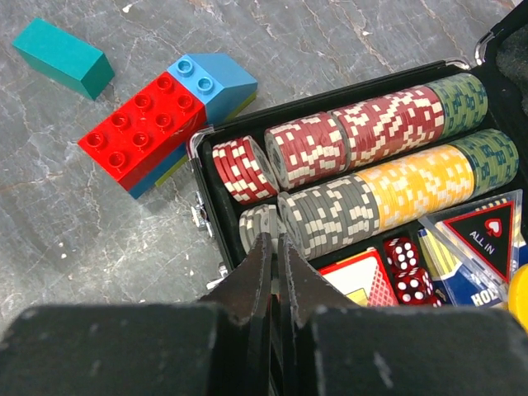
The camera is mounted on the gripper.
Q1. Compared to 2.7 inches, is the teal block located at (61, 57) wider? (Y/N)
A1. N

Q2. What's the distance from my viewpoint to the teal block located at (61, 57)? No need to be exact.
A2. 9 inches

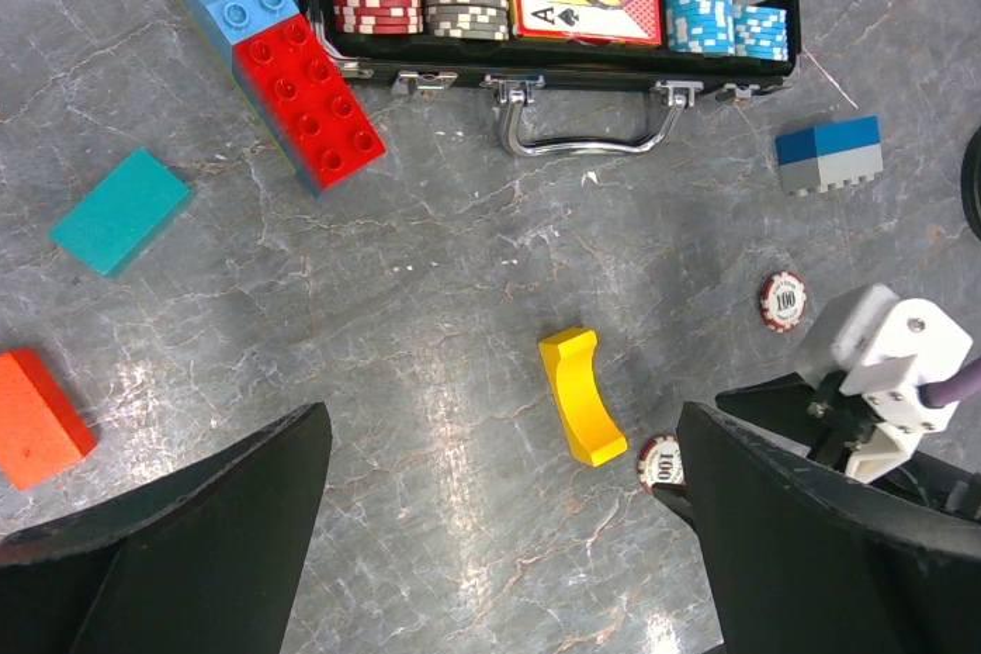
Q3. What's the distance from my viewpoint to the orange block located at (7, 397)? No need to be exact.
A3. 9 inches

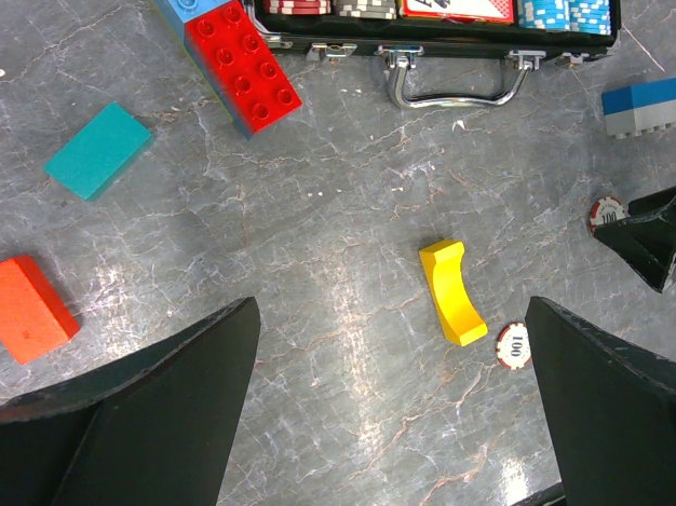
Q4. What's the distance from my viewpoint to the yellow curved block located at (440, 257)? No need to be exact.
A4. 13 inches

